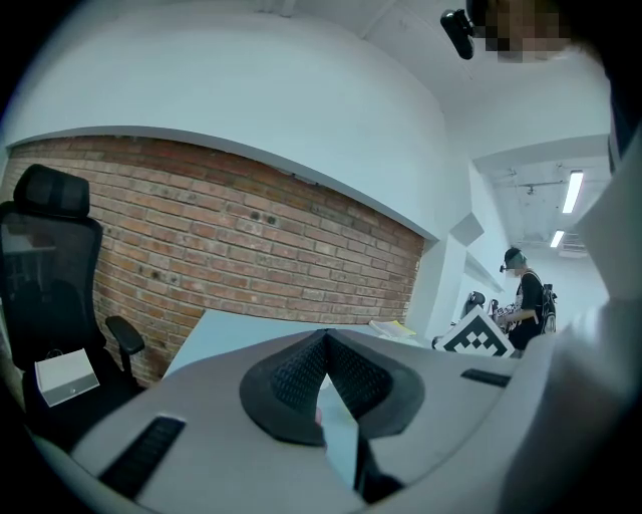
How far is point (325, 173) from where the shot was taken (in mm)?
572

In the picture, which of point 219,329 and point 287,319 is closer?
point 219,329

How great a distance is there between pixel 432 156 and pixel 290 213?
1.127 m

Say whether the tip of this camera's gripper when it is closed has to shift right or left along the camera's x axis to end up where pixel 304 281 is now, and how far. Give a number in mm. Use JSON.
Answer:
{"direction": "left", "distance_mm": 99}

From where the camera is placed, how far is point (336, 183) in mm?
621

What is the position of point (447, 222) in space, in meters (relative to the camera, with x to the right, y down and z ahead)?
(0.880, -0.228, 0.884)

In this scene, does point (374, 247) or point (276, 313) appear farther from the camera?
point (374, 247)

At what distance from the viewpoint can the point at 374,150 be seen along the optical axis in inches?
25.86

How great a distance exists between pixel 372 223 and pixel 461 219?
2.108 feet

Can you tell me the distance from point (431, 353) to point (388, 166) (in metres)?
0.867

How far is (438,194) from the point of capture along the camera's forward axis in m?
0.897

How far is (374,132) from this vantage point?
25.65 inches

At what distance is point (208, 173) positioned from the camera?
513 mm

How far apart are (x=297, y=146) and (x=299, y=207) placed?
0.868 feet

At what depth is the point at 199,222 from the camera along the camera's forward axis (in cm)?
52.1

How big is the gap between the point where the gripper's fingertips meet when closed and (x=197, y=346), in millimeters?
479

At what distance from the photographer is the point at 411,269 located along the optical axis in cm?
101.4

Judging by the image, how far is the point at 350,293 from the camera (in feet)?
2.692

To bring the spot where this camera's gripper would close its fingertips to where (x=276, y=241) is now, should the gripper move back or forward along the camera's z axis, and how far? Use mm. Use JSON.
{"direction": "forward", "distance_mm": 543}

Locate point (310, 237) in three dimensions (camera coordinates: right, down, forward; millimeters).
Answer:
(-61, -82, 713)

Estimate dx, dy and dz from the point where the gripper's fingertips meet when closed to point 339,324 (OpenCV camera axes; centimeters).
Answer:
(8.2, 34.0, 69.0)

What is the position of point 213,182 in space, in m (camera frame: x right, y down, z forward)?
(-0.471, -0.310, 0.527)

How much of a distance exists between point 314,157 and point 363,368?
2.175ft

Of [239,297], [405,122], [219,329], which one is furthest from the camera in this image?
[405,122]

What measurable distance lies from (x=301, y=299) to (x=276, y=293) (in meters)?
0.126

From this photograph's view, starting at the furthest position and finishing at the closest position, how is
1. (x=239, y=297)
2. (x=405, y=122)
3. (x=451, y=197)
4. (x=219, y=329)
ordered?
(x=451, y=197)
(x=405, y=122)
(x=239, y=297)
(x=219, y=329)
